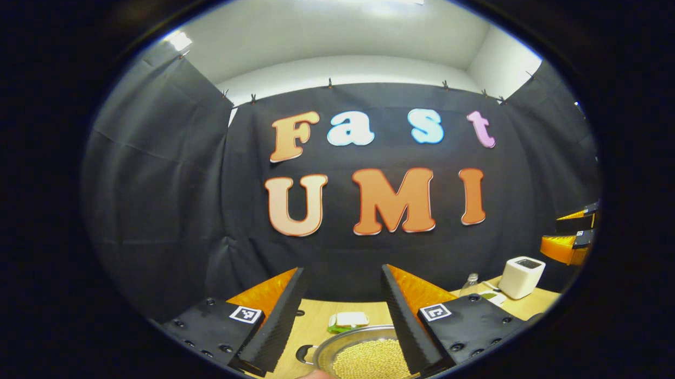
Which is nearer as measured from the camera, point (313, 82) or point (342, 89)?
point (342, 89)

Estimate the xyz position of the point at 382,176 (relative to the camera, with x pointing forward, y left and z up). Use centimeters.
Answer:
(72.8, -19.4, 6.4)

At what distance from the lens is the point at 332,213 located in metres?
0.73

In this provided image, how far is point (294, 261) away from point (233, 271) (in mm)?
360

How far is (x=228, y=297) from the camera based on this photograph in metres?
0.57

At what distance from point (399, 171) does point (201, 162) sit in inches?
38.81

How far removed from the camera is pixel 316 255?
0.70 meters

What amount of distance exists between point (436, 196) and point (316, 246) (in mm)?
580

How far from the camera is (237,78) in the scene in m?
1.73

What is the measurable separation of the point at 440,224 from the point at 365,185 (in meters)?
0.39

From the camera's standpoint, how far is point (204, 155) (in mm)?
722

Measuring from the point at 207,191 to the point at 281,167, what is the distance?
0.43 m

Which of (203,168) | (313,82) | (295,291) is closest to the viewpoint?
(295,291)

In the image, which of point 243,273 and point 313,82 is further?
point 313,82

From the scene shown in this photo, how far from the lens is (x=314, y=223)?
0.73 m

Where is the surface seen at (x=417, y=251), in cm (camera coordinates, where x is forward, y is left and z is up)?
(64.4, -34.2, -30.3)

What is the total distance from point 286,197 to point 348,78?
145.2 cm

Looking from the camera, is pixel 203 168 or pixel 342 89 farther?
pixel 342 89

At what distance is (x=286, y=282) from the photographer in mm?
107

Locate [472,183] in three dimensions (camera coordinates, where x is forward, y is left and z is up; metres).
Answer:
(0.653, -0.653, 0.035)

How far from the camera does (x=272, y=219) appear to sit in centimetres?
76.1

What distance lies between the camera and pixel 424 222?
66.0 cm

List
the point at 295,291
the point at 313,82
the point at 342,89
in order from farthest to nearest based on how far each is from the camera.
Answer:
the point at 313,82 > the point at 342,89 > the point at 295,291
